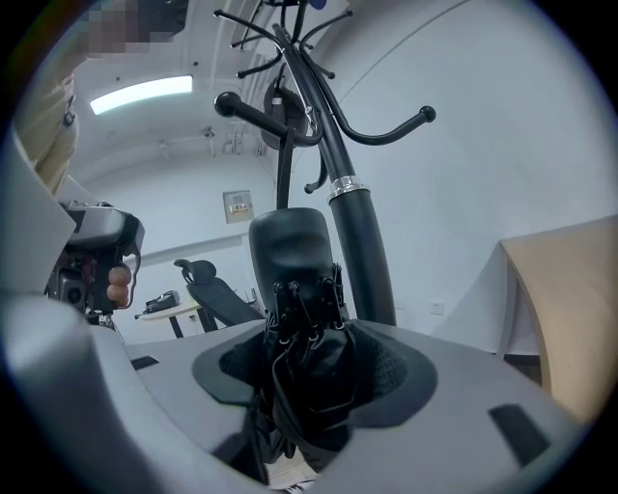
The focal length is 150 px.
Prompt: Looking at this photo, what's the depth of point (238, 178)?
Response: 242.8 cm

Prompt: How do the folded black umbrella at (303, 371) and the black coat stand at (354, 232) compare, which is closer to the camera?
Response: the folded black umbrella

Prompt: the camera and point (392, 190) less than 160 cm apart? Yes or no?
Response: yes

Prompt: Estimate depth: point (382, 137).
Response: 13.8 cm

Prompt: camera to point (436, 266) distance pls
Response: 73.1 cm

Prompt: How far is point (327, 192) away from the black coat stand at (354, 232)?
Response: 144.9 cm

